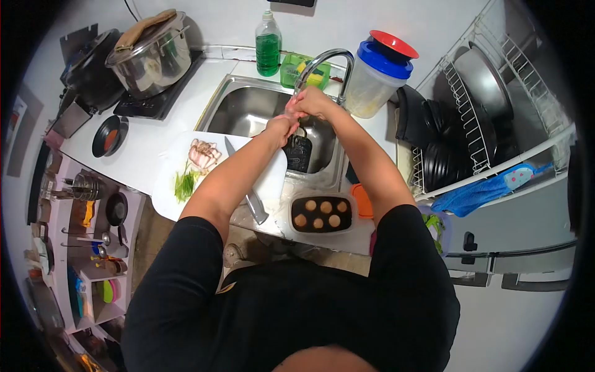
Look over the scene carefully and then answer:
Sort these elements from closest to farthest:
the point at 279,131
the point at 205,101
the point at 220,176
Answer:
the point at 220,176, the point at 279,131, the point at 205,101

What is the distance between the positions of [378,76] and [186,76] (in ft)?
2.14

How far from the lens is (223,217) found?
281 mm

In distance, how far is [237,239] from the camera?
1.28 m

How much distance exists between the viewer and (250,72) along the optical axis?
605 mm

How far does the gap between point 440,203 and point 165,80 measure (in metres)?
0.92

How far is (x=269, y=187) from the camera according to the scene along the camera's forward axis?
497 millimetres

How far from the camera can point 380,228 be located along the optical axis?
293 millimetres

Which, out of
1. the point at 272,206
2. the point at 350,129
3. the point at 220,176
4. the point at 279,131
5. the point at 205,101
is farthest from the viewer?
the point at 205,101

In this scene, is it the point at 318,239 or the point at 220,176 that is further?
the point at 318,239

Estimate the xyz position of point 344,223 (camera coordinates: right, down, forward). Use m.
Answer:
(0.123, 0.089, 0.454)

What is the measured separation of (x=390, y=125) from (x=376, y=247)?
495 millimetres

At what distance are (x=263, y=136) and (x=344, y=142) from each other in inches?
6.64

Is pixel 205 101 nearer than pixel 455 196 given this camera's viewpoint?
No

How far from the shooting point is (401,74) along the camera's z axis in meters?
0.40

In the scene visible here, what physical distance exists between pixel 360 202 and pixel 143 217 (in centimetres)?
163.5

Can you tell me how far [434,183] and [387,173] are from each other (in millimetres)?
251

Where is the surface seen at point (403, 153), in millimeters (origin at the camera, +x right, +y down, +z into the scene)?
(374, -117, 568)

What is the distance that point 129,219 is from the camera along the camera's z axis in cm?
105.8

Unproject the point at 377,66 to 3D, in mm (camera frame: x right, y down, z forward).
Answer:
(219, -321, 393)

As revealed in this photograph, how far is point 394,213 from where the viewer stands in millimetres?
285

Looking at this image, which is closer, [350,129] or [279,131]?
[350,129]

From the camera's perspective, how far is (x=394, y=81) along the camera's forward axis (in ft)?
1.36
